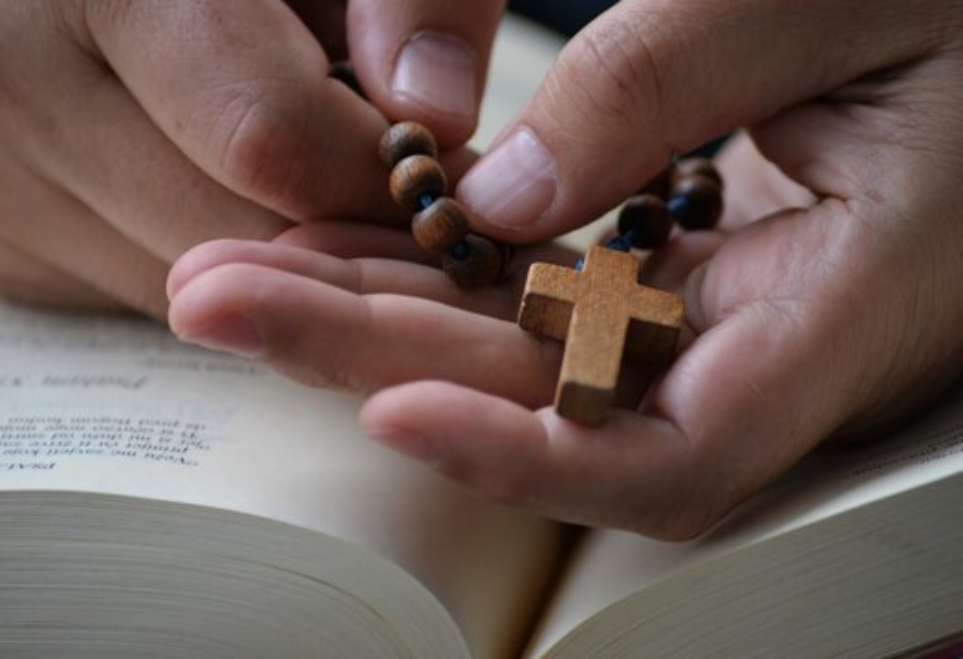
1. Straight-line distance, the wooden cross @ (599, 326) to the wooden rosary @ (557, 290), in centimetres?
roughly 0.9 cm
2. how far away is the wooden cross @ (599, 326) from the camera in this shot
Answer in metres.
Close to 0.240 m.
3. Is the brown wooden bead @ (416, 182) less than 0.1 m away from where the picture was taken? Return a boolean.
False
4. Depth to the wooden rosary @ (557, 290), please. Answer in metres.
Depth: 0.245 m.
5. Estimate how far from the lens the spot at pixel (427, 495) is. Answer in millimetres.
257 mm from the camera.
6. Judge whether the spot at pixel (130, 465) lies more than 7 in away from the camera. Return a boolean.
True
